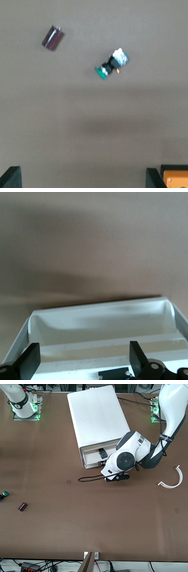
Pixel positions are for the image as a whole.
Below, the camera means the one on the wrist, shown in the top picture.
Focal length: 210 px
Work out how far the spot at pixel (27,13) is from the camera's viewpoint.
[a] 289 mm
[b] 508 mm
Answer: [b]
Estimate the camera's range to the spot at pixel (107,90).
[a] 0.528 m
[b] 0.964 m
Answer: [a]
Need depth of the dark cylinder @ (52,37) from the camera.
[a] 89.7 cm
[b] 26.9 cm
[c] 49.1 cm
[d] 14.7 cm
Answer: [c]
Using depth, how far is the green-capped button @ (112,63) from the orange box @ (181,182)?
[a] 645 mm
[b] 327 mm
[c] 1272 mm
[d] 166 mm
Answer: [b]
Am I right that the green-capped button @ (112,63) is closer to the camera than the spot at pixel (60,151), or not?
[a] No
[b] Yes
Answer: [b]
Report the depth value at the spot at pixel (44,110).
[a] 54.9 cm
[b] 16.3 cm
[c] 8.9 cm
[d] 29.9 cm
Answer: [a]
